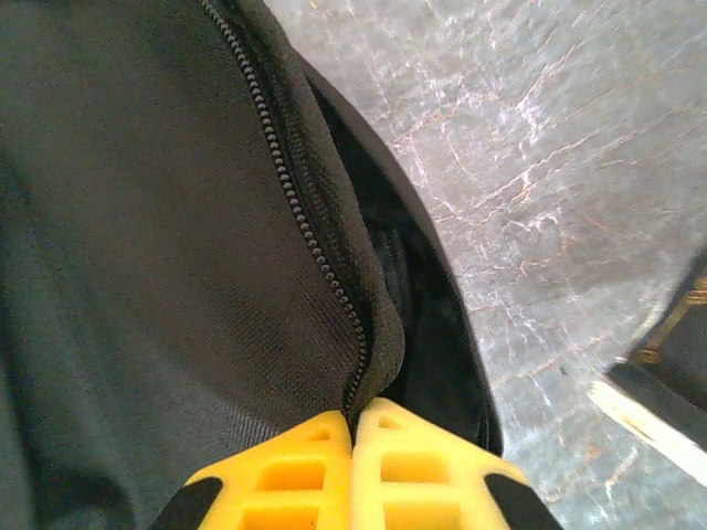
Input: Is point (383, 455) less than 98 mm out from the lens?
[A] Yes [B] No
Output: [A]
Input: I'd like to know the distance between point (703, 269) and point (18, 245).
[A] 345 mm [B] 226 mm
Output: [A]
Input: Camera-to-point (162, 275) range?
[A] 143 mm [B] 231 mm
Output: [B]
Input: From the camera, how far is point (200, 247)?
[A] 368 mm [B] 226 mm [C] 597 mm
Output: [B]
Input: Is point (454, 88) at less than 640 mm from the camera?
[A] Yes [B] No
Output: [A]
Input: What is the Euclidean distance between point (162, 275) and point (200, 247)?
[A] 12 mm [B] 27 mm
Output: [B]
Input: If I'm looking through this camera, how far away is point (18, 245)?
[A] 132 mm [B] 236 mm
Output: [B]
